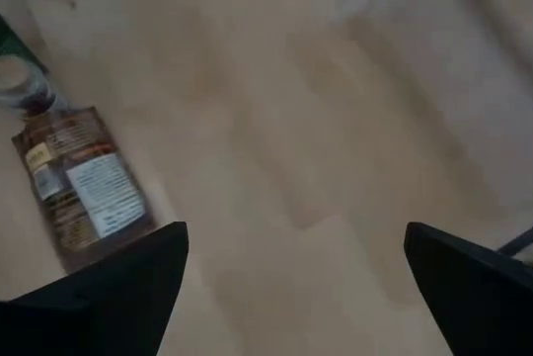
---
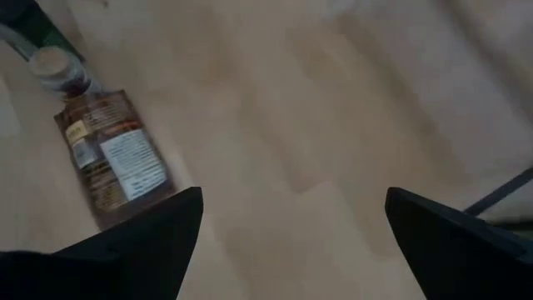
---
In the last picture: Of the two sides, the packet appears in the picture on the left.
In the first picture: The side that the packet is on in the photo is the left.
